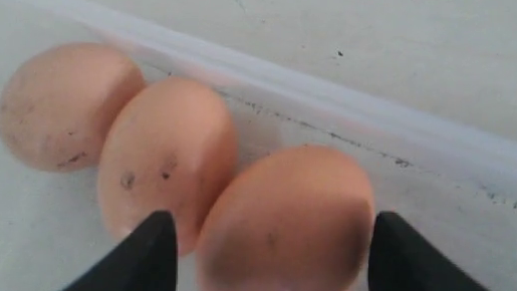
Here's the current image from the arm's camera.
[request] Please tell me the depth of the end egg located at (284, 241) as seen from the camera.
[reply] 0.114 metres
[request] In the left-right direction, how far is the end egg located at (284, 241) from the fingers?
[reply] right 0.002 metres
[request] What's the image-vertical offset of the end egg located at (284, 241) from the gripper's line in the wrist camera?
[reply] up 0.005 metres
